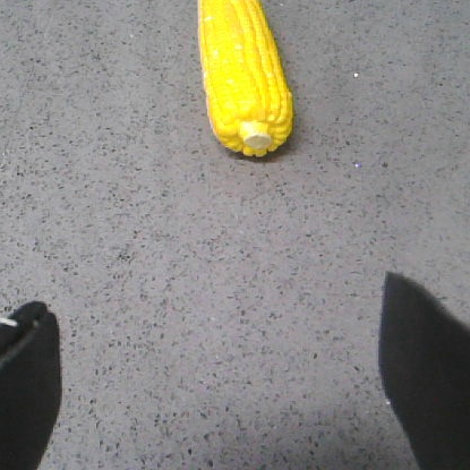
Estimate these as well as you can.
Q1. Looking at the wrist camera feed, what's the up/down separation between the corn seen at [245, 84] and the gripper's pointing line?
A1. up: 1.3 cm

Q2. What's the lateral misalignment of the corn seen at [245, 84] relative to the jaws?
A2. right: 1.4 cm

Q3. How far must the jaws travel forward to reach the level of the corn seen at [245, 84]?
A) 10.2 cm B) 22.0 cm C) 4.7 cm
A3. B) 22.0 cm

